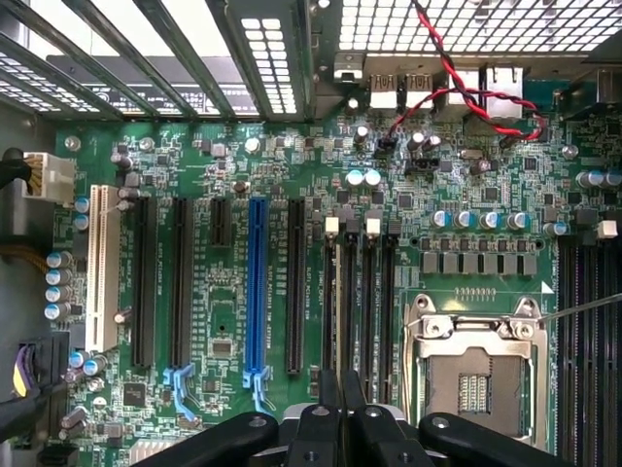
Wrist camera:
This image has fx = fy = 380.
(1) The ram at (338, 304) and the metal CPU socket at (475, 375): distance?
Solution: 8.2 centimetres
(2) The surface at (55, 414) and the surface at (121, 275): distance?
Solution: 8.0 centimetres
(3) The surface at (550, 52) and the surface at (288, 251): distance?
Solution: 15.3 centimetres
(4) The surface at (447, 282) and the surface at (493, 315): distance?
Solution: 3.0 centimetres
(5) Given the surface at (550, 52) and the metal CPU socket at (475, 375), return the one closer to the camera.
Solution: the surface at (550, 52)
